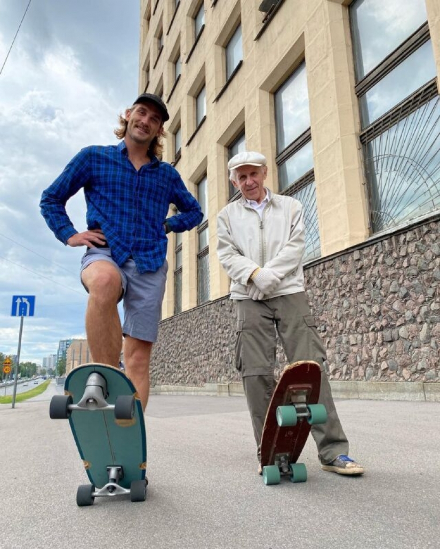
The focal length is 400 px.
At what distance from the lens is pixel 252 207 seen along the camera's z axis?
7.73ft

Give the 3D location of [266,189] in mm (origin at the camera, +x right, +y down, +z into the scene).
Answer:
(281, -508, 2418)

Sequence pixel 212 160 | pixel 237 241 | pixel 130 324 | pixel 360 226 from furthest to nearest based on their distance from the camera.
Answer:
pixel 212 160 → pixel 360 226 → pixel 237 241 → pixel 130 324

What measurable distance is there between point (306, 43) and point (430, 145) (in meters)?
4.22

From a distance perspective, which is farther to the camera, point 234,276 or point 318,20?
point 318,20

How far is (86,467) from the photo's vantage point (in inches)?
69.1

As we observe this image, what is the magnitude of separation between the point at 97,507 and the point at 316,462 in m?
1.30

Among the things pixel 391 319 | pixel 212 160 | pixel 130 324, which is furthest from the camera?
pixel 212 160

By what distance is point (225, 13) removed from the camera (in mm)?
13188

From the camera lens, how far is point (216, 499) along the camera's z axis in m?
1.67

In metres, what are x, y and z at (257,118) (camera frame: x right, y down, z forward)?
(1.01, -4.17, 10.79)

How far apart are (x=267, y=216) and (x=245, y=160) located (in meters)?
0.34

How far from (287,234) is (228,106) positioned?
11732mm

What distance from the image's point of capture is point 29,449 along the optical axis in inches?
129

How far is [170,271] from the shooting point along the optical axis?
18.6 metres

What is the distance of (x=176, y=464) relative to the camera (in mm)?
2438

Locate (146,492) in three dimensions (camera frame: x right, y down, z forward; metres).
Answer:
(-0.33, 0.97, 1.80)

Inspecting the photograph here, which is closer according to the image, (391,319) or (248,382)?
(248,382)

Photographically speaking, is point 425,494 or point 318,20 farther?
point 318,20

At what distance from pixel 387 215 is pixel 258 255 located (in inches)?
209

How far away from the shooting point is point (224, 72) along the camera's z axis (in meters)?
14.0

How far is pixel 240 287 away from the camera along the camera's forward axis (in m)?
2.27

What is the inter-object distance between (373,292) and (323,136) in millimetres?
3458
